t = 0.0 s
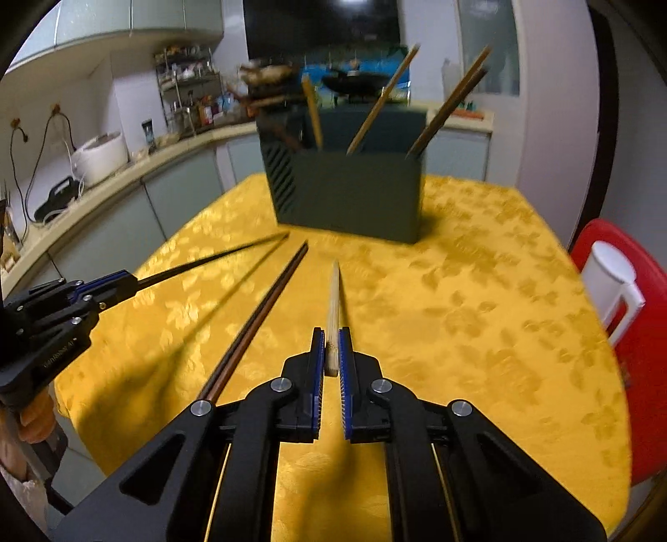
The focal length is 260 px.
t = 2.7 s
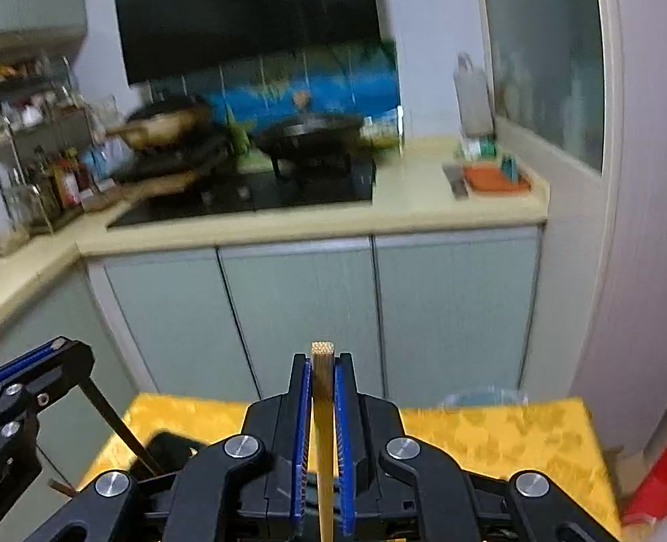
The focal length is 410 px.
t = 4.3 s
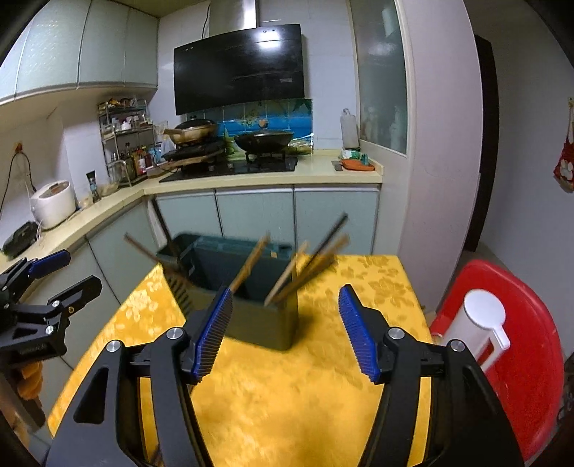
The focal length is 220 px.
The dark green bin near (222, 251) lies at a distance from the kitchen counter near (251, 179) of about 691mm.
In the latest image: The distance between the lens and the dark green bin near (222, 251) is 308mm.
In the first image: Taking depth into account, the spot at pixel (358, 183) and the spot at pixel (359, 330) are 168mm apart.
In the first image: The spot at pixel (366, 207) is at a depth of 302mm.
